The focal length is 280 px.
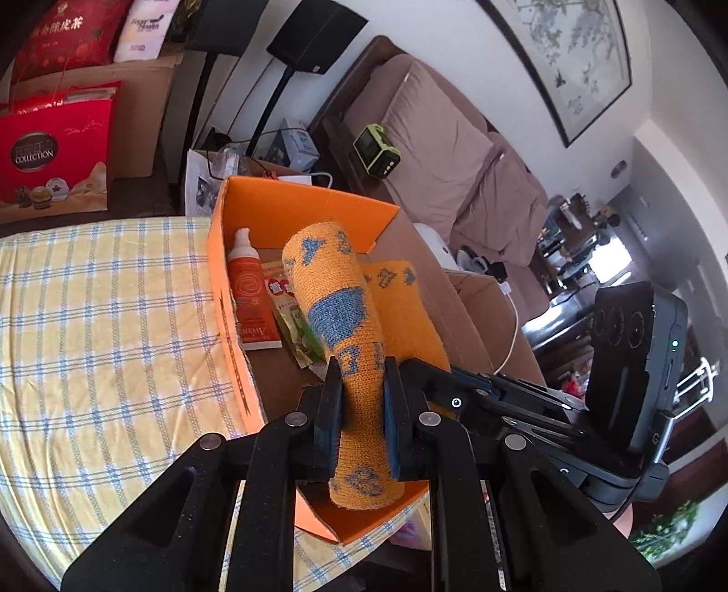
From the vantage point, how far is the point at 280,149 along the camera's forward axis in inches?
32.04

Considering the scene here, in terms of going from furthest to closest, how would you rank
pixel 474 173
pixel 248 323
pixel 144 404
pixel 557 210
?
pixel 557 210 > pixel 474 173 > pixel 248 323 > pixel 144 404

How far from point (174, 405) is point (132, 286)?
0.12 meters

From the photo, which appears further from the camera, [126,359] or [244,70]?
[244,70]

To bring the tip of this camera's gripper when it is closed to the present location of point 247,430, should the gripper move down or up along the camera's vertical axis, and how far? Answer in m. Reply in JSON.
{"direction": "down", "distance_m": 0.076}

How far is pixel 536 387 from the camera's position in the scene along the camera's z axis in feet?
0.54

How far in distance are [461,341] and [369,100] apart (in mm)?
788

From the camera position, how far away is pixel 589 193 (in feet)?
7.60

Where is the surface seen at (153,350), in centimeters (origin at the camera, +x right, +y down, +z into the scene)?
(-17.8, 4.8, 18.8)

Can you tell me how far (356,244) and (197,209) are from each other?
0.31 metres

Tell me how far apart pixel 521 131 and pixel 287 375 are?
172.2 centimetres

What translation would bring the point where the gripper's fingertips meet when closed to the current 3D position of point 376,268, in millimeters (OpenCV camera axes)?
(9, -50, 42)

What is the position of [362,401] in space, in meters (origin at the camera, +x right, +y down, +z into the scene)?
(0.001, 0.042, 0.104)

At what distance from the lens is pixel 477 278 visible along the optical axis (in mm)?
504

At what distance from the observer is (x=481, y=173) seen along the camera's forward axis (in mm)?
1101

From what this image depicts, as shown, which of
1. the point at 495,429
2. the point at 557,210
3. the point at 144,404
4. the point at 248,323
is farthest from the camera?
the point at 557,210

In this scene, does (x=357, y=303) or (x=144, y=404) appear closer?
(x=357, y=303)

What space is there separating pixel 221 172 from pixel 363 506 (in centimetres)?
60.2

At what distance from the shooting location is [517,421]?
99 millimetres

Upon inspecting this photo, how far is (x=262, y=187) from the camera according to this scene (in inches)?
9.69

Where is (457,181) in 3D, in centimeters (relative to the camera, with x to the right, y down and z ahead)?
(36.2, -42.0, 95.6)

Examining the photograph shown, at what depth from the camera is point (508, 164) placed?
1120 millimetres

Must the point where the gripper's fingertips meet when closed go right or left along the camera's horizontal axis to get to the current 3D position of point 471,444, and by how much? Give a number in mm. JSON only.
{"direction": "right", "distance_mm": 33}

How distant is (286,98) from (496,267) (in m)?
1.04

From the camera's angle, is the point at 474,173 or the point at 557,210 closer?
the point at 474,173

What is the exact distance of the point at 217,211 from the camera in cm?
21.0

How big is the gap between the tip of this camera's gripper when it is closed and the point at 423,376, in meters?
0.04
